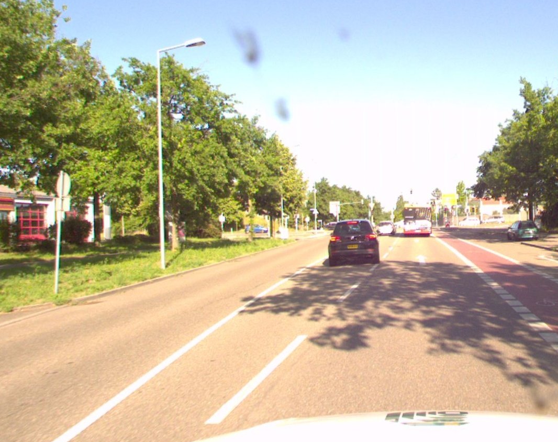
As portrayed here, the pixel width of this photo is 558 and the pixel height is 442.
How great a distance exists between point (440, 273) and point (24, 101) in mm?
11735

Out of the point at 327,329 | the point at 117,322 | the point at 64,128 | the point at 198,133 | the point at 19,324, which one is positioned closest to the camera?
the point at 327,329

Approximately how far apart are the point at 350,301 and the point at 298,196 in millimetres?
38596

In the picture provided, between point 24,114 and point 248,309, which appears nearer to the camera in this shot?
point 248,309

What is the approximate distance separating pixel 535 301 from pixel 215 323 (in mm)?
5683

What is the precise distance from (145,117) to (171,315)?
16386 mm

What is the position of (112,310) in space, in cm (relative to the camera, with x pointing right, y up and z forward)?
(-315, -180, 1165)

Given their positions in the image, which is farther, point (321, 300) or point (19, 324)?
point (19, 324)

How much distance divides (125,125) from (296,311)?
17.8m

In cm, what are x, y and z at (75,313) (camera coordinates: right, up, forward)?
(-385, -184, 1178)

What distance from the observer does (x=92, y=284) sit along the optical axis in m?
16.1

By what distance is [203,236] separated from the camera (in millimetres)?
54716

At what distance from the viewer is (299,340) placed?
6.92 metres

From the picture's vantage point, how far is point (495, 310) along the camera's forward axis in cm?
801

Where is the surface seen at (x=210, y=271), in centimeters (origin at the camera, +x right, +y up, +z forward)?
(-229, -189, 2062)

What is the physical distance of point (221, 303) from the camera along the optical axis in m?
11.3

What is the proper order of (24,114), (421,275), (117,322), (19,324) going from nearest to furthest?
1. (117,322)
2. (19,324)
3. (421,275)
4. (24,114)

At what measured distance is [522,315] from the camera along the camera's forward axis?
7.46m

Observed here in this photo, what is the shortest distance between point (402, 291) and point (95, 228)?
2966 cm

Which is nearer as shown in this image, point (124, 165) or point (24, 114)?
point (24, 114)

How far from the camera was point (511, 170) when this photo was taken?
36232 millimetres

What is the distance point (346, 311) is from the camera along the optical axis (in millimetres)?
8929

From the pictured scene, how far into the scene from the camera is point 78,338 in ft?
28.7
